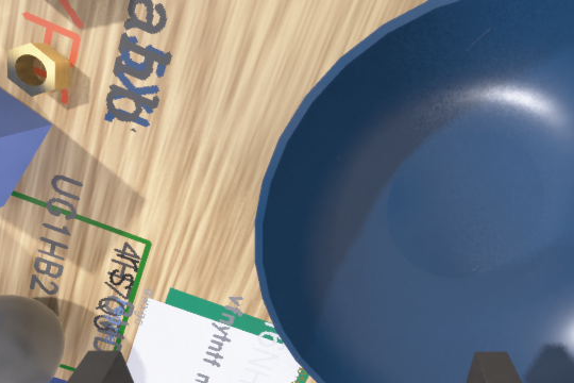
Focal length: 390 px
Quick one: gripper-relative move to the nut, all three components? -> Left 12.3 centimeters, then up 6.6 centimeters, then forward 9.8 centimeters
From the hand camera, give the bowl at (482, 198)'s vertical offset from the gripper centerline. -> Up 0.9 centimeters
How far to go forward till I'm level with the bowl? -> 8.8 centimeters
